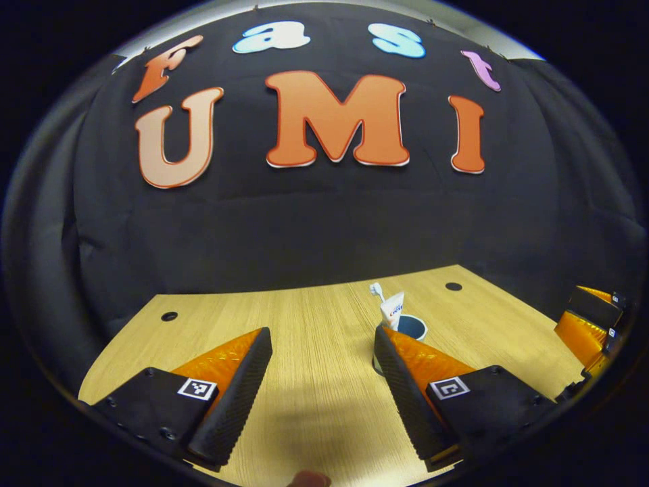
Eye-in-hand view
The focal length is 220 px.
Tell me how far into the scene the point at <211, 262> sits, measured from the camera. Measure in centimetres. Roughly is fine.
48 centimetres
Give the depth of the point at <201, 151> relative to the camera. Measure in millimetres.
368 millimetres
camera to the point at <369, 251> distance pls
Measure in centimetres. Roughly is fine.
52 centimetres
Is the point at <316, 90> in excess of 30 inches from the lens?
no
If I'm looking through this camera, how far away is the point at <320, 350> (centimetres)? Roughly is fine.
36 centimetres
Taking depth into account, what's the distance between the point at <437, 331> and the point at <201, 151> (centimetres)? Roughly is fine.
66 centimetres
